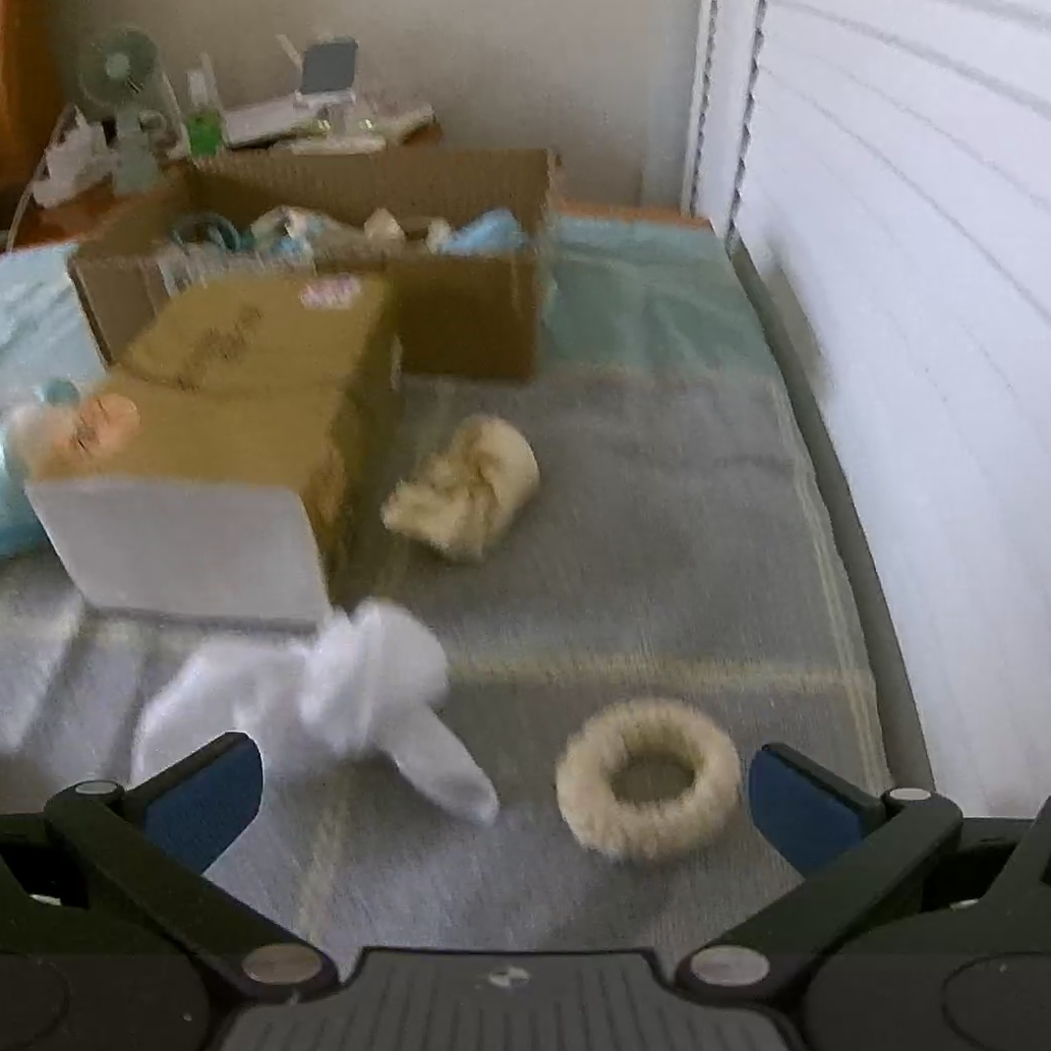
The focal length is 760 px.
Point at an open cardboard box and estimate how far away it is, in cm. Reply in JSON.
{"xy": [472, 310], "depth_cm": 29.6}
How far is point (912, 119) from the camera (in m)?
0.211
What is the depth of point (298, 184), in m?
0.386
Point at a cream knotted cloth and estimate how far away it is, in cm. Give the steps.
Location: (463, 482)
Opposite edges: (429, 456), (506, 533)
Size in pixels = sqrt((506 - 429)^2 + (533 - 456)^2) = 109 px
Actual size: about 3.8 cm
Distance from the camera = focal length * actual size / size in pixels = 760 * 3.8 / 109 = 26.5 cm
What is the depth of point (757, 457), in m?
0.281
